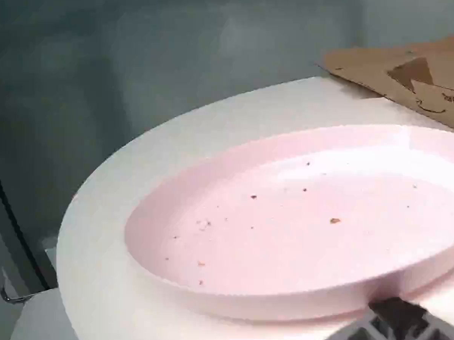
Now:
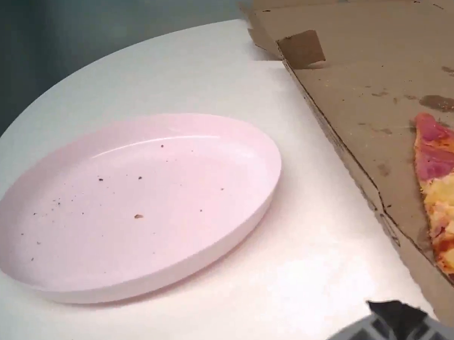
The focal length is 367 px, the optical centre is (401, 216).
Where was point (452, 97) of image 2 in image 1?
out of view
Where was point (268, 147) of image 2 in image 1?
[444, 149]
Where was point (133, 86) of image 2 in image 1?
[243, 128]
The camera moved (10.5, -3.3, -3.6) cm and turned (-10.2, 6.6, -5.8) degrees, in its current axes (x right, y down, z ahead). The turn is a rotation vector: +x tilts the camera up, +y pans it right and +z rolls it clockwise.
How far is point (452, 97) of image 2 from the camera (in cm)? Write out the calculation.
Same point in image 1: out of view, so can't triangulate
Depth: about 40.4 cm
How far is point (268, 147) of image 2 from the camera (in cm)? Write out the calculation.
Same point in image 1: (444, 149)
Lens distortion: small
With the camera's turn undone = (444, 149) rotated by (10.2, -6.6, 5.8) degrees = (413, 82)
Parallax in x = 413 - 268 = 145 px
Pixels from centre = 413 - 401 = 12 px
Depth = (focal length * move right - pixels from centre * move ahead) / parallax = (367 * 10.5 - 12 * (-3.6)) / 145 = (3853.5 - (-43.2)) / 145 = 3896.7 / 145 = 26.9 cm
